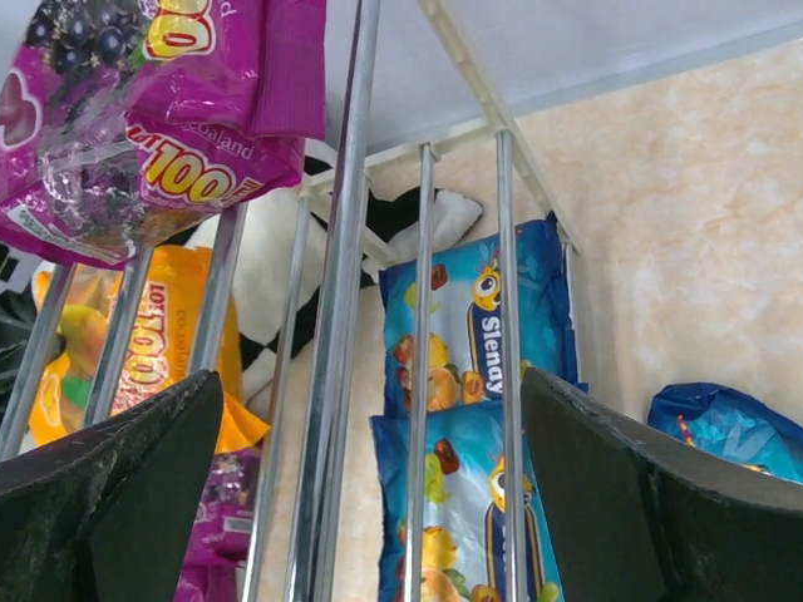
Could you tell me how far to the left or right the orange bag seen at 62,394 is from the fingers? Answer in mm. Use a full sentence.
For the fingers to line up with the orange bag seen at 62,394, the hand should shift 202 mm to the left.

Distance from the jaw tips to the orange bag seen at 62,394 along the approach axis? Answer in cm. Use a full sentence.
The remaining forward travel before the fingers are even with the orange bag seen at 62,394 is 9.8 cm.

